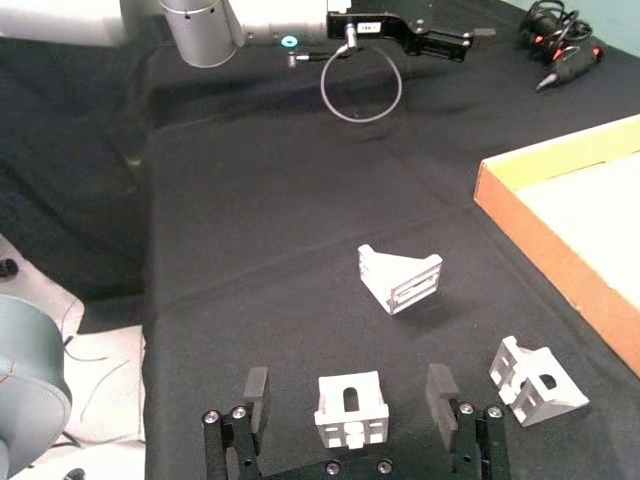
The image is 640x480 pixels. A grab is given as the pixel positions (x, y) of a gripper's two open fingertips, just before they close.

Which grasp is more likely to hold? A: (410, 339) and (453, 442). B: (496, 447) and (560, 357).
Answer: B

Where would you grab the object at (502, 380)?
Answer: [[499, 339], [565, 443]]

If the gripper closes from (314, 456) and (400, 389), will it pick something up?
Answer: Yes

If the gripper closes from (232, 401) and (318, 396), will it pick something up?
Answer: No

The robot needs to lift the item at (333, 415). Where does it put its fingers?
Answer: [[299, 414], [402, 406]]

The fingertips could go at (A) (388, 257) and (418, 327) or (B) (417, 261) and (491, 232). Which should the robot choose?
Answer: A

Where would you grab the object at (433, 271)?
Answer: [[343, 274], [452, 285]]

